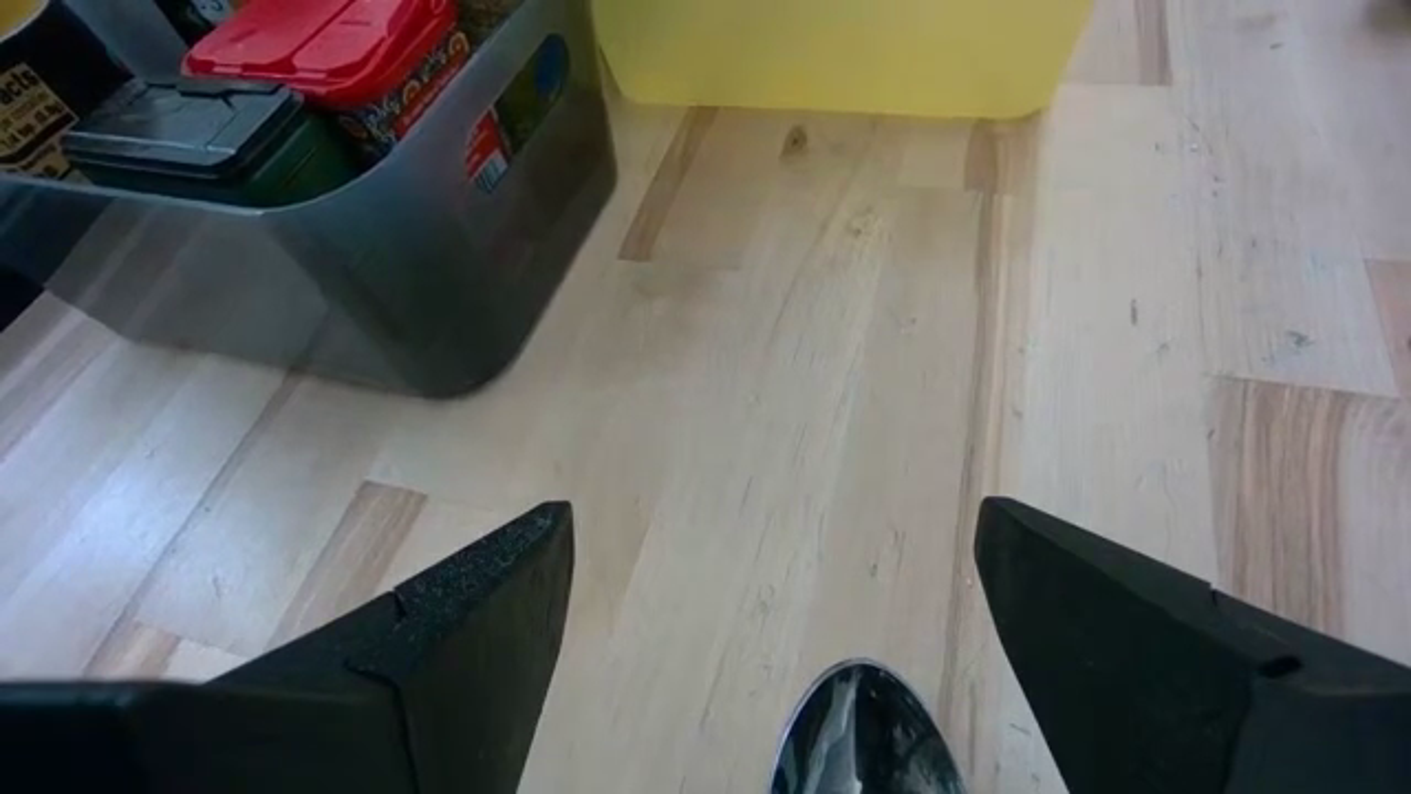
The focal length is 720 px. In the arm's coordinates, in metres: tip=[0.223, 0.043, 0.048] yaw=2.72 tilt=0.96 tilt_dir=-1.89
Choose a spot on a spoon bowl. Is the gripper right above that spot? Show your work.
Spoon bowl: pixel (867, 731)
Going straight down, the gripper lands at: (799, 648)
Offset right in the image ~ 0.012 m
Offset up in the image ~ -0.022 m
Image right, in the arm's axes = (cos(yaw), sin(yaw)) = (cos(2.72), sin(2.72)) = (-0.912, 0.409)
Image up, in the arm's axes = (-sin(yaw), cos(yaw)) = (-0.409, -0.912)
Move = offset right * image right + offset up * image up = 0.012 * (-0.912, 0.409) + (-0.022) * (-0.409, -0.912) = (-0.002, 0.025) m
Target = tip + move = (0.223, 0.043) + (-0.002, 0.025) = (0.221, 0.068) m
Length of the move = sqrt((-0.002)**2 + 0.025**2) = 0.025 m
Lined up (within 0.02 m)? 0.025 >= 0.02, so no
